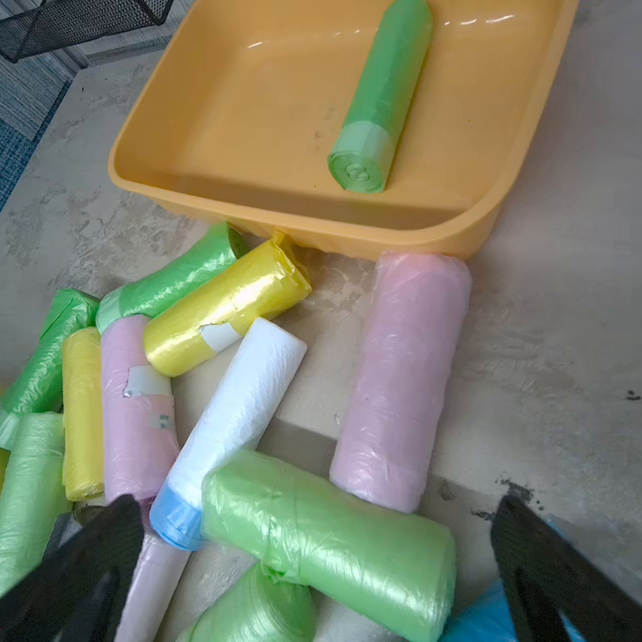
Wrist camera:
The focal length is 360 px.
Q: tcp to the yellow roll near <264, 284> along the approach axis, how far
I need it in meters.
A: Looks like 0.178 metres.
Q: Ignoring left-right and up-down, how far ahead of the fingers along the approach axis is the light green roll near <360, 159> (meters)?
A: About 0.217 metres, forward only.
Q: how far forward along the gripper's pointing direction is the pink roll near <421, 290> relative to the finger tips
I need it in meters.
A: About 0.129 metres.
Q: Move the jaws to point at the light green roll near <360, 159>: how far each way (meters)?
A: 0.029 metres to the right and 0.068 metres up to line up with the light green roll near <360, 159>.
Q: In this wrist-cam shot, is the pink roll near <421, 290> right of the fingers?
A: yes
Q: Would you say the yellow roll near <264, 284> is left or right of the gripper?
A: left
